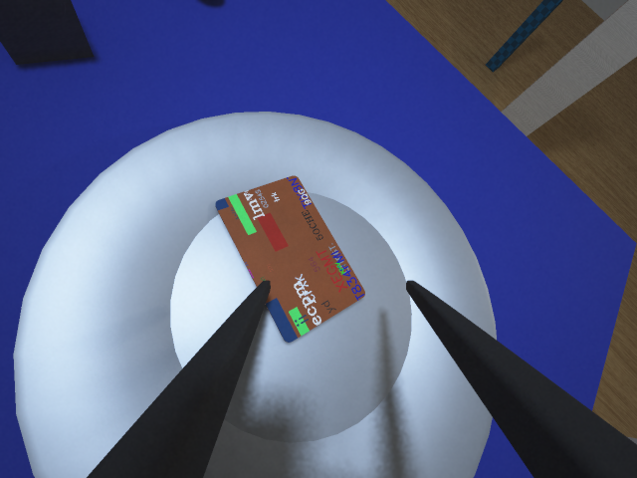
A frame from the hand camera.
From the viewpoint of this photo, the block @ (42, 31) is 16 centimeters away.
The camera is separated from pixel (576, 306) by 23 centimeters.
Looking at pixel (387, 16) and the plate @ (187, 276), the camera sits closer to the plate @ (187, 276).
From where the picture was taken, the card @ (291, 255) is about 16 centimeters away.
